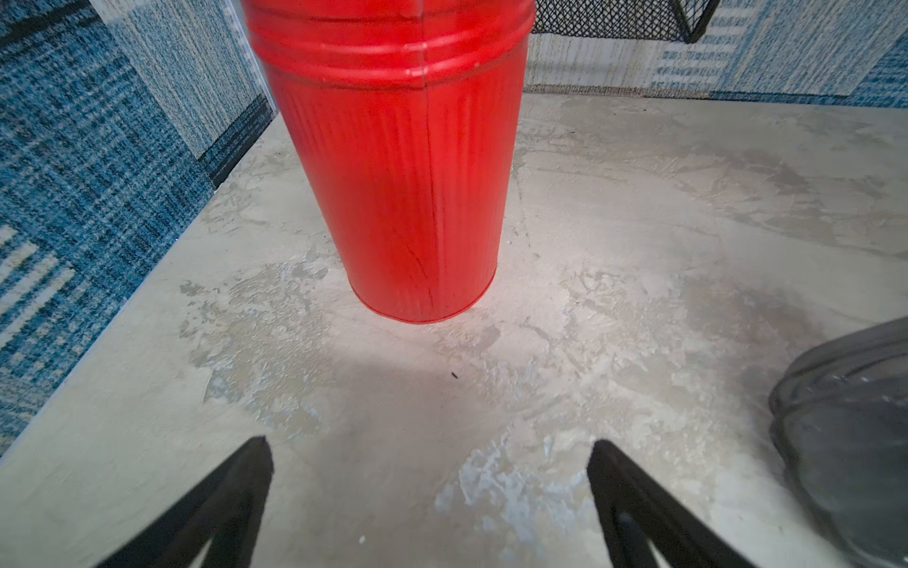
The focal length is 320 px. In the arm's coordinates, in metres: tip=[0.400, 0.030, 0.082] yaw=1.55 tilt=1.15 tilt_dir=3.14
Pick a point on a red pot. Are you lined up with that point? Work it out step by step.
Red pot: at (407, 172)
Where the gripper would land if lowered vertically: (445, 487)
Gap right in the picture ≈ -0.011 m
Gap up in the picture ≈ 0.079 m
Picture right, in the arm's axes = (cos(yaw), sin(yaw)) = (cos(1.55), sin(1.55)) = (0.021, 1.000)
Picture up, in the arm's axes = (-sin(yaw), cos(yaw)) = (-1.000, 0.021)
Move = gap right × picture right + gap up × picture up = -0.011 × (0.021, 1.000) + 0.079 × (-1.000, 0.021) = (-0.079, -0.009) m
Goal = tip + move = (0.400, 0.030) + (-0.079, -0.009) = (0.321, 0.021) m
Length of the move = √((-0.079)² + (-0.009)²) = 0.080 m
Lined up (within 0.02 m)? 0.080 ≥ 0.02, so no
